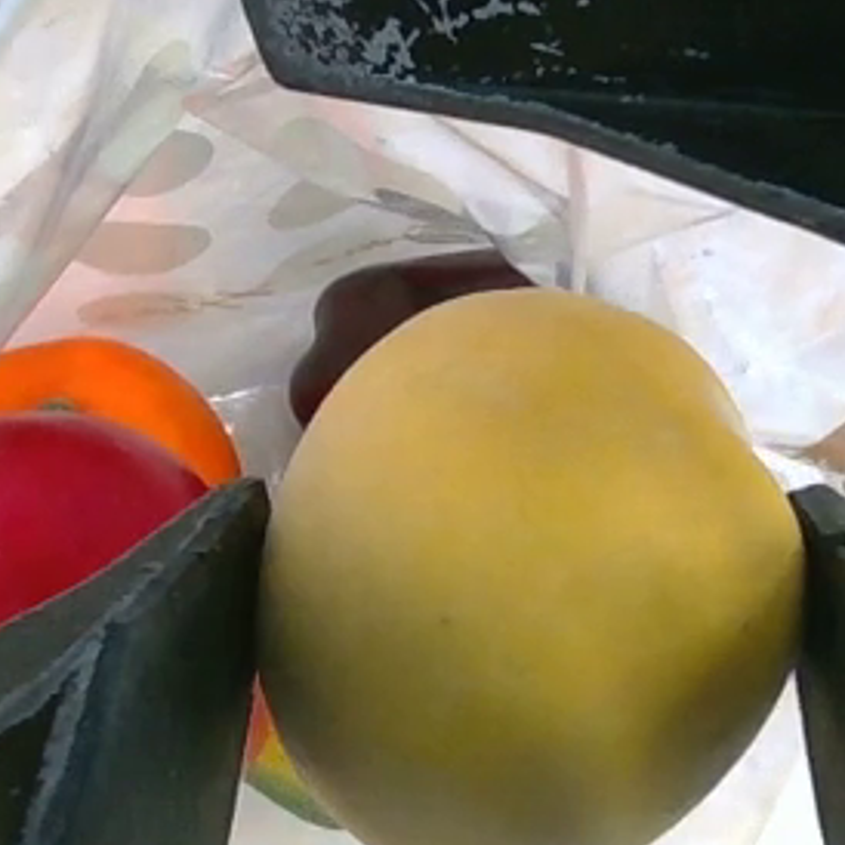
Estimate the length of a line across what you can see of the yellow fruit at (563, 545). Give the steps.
Actual size ~ 6.2 cm
Edge pixels: (316, 793), (724, 385)
Apparent size = sqrt((724 - 316)**2 + (793 - 385)**2) = 577 px
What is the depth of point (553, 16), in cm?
11.3
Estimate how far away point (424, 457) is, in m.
0.120
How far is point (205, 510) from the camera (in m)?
0.136
